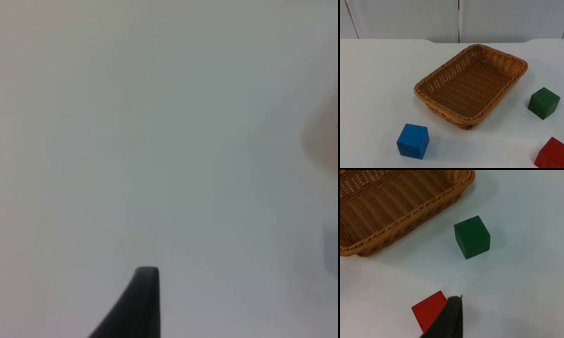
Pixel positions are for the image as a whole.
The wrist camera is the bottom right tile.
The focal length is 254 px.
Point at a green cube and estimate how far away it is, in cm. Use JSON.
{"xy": [472, 237], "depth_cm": 42.5}
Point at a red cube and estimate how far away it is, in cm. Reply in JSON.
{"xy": [428, 309], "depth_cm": 36.7}
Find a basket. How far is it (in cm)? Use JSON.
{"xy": [399, 191], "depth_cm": 53.3}
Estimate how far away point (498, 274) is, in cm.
44.3
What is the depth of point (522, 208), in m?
0.516
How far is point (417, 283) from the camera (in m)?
0.438
